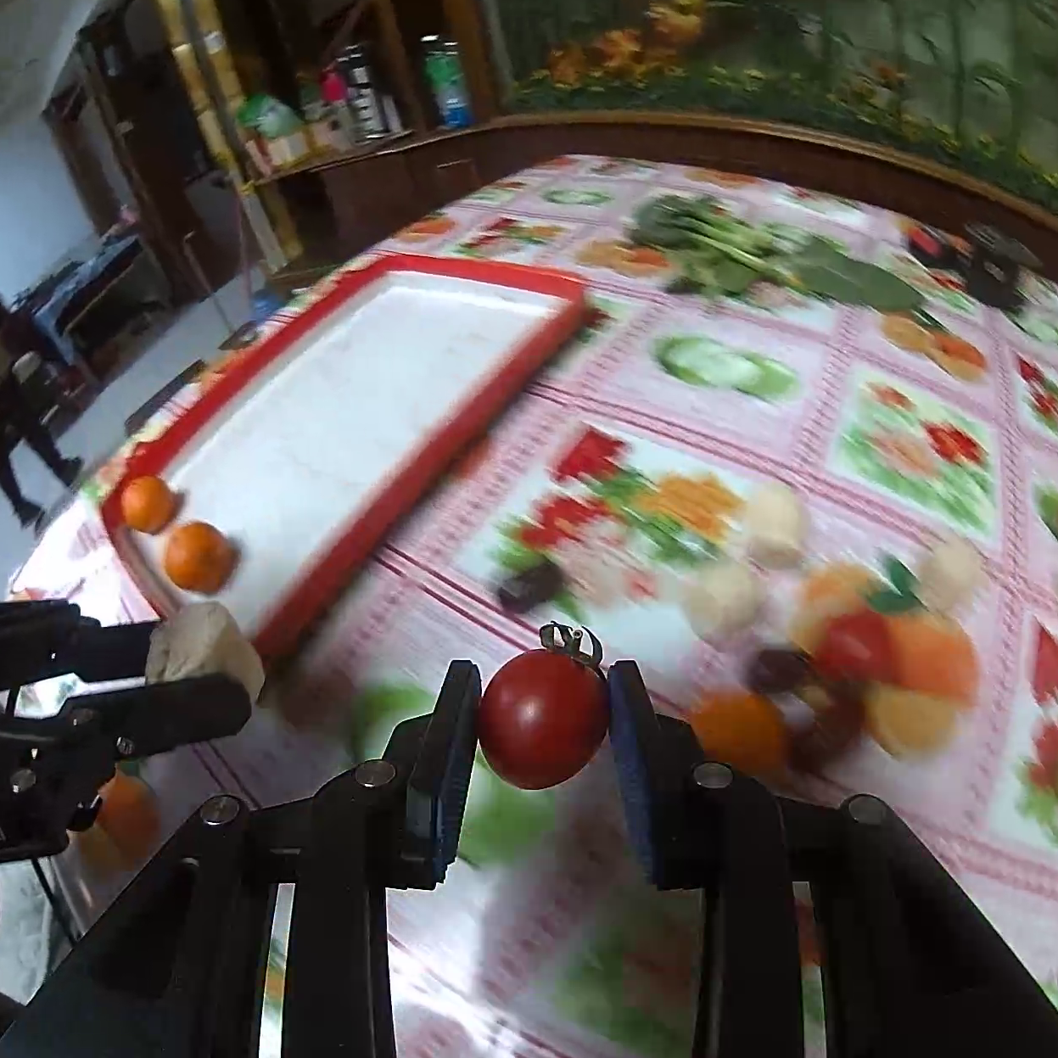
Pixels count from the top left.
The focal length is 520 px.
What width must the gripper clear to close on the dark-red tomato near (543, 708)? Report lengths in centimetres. 2.7 cm
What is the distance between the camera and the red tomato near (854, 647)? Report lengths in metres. 0.142 m
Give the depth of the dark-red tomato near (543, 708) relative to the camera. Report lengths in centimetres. 10.2 cm
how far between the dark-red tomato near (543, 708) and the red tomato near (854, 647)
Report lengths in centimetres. 10.7 cm
